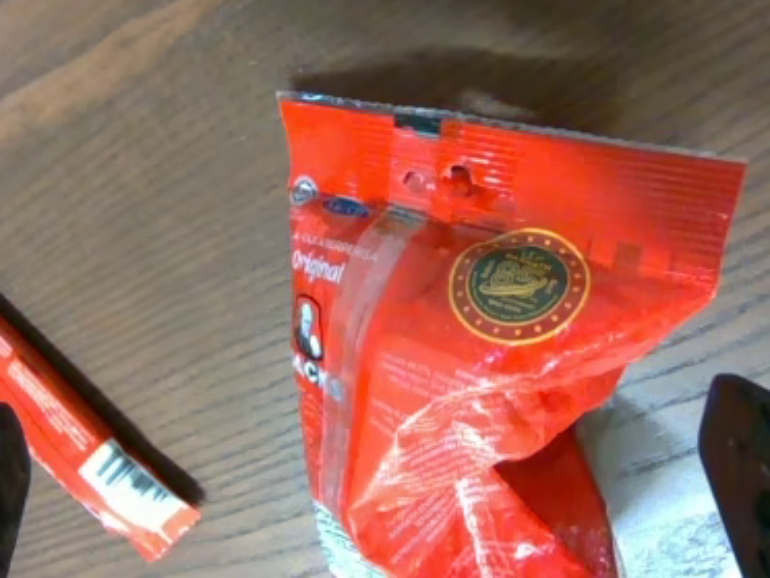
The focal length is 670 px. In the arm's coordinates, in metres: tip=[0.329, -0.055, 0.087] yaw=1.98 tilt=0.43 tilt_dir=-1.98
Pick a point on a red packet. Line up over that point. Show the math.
Red packet: pixel (510, 245)
Spot straight below the gripper: (407, 353)
Gap right in the image ≈ 0.018 m
Gap up in the image ≈ 0.022 m
Image right, in the arm's axes = (cos(yaw), sin(yaw)) = (cos(1.98), sin(1.98)) = (-0.398, 0.917)
Image up, in the arm's axes = (-sin(yaw), cos(yaw)) = (-0.917, -0.398)
Move = gap right · image right + gap up · image up = 0.018 · (-0.398, 0.917) + 0.022 · (-0.917, -0.398) = (-0.027, 0.008) m
New position = tip + move = (0.329, -0.055) + (-0.027, 0.008) = (0.302, -0.047) m
Distance to move = √((-0.027)² + 0.008²) = 0.028 m
Lined up already (within 0.02 m)? 0.028 ≥ 0.02, so no
